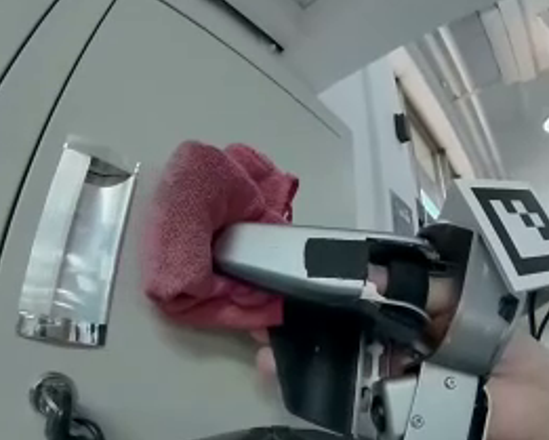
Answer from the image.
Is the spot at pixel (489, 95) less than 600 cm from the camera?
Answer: yes
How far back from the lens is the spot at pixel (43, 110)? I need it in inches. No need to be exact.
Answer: 6 in
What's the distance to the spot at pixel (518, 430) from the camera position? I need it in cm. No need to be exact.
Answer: 12 cm
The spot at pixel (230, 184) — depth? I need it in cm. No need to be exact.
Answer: 16 cm
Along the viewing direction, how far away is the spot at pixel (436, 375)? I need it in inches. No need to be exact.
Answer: 5 in
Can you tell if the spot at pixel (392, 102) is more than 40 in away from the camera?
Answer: yes
